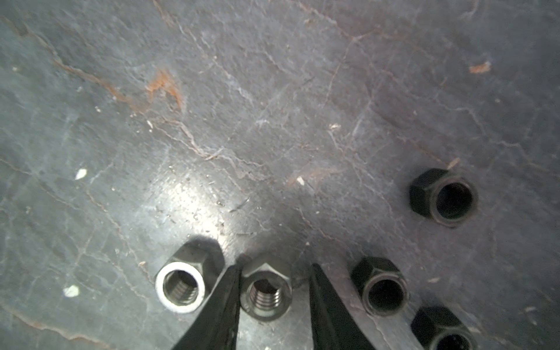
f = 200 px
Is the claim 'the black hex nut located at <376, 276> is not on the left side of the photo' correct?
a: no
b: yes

b

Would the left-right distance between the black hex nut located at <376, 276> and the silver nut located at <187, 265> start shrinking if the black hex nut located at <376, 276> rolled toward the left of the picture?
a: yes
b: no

a

